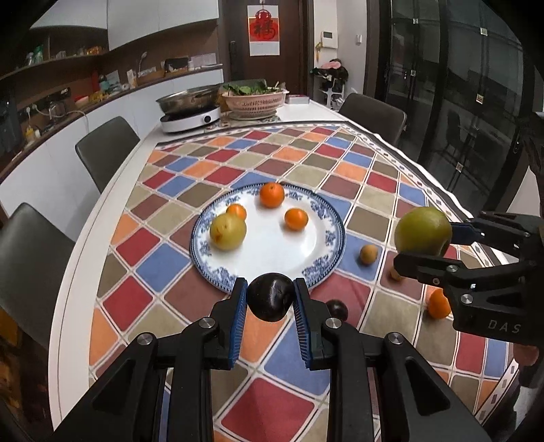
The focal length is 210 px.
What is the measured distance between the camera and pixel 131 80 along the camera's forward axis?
1204 mm

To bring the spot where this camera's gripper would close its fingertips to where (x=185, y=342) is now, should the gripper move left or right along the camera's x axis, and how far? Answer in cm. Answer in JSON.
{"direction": "left", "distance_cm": 3.0}

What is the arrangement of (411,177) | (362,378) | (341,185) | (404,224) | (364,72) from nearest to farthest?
1. (362,378)
2. (404,224)
3. (341,185)
4. (411,177)
5. (364,72)

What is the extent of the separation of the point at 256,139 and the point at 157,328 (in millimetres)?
538

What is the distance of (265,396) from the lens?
0.156 m

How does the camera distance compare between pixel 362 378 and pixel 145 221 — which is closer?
pixel 362 378

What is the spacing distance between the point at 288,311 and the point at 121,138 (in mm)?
981

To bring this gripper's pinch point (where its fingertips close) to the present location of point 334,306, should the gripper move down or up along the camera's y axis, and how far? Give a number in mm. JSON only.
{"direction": "down", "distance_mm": 42}

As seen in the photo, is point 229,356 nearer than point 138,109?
Yes

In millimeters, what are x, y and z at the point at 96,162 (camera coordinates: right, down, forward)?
(-671, -268, 566)

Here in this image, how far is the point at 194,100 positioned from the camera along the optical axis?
1.953 ft

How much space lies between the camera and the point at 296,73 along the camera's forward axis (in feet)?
6.199

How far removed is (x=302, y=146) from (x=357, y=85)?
1.745 meters

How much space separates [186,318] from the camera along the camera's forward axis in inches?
8.51

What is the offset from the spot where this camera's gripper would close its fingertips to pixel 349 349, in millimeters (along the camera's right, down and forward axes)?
(27, 5, -71)

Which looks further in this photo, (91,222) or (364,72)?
(364,72)

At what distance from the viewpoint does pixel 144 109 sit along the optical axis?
138.7 cm

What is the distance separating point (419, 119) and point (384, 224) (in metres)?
1.527

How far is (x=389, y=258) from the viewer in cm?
26.3

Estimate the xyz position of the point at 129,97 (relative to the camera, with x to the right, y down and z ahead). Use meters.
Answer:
(-1.224, -1.168, 1.225)

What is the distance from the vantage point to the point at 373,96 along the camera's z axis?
4.789 feet

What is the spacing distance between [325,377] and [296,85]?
102.56 inches

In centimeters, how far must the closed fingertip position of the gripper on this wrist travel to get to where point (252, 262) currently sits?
13.8

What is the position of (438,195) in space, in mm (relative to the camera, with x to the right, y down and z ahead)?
(400, -86, 373)

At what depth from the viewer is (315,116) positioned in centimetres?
75.8

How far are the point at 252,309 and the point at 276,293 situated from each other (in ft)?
0.053

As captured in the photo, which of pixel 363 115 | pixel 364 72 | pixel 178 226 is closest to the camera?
pixel 178 226
